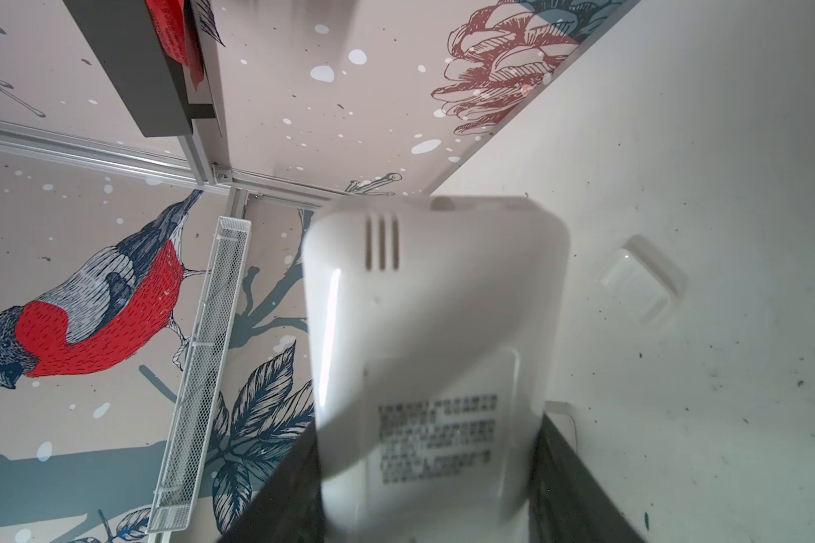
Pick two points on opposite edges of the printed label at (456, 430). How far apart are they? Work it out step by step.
Real span ~ 3.2 cm
Opposite edges: (365, 436), (509, 427)
Apparent span = sqrt((509 - 365)**2 + (436 - 427)**2) = 144 px
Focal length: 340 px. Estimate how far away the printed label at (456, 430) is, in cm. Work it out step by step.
Distance from the camera = focal length * real span / apparent span = 340 * 3.2 / 144 = 7.6 cm
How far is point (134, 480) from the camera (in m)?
0.56
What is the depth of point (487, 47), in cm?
40.6
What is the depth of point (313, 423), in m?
0.09
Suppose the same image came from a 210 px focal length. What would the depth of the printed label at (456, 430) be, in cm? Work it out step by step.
Distance from the camera = focal length * real span / apparent span = 210 * 3.2 / 144 = 4.7 cm
